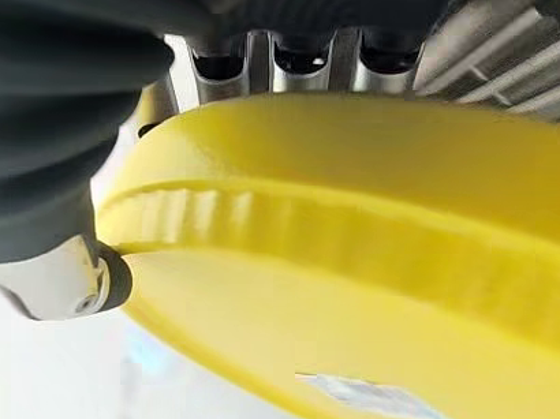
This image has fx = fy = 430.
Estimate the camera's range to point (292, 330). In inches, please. 5.7 inches
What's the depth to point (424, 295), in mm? 65 millimeters
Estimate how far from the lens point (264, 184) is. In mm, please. 81 millimeters
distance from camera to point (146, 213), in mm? 100 millimeters
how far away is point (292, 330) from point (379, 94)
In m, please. 0.091 meters
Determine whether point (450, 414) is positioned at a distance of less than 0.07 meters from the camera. no
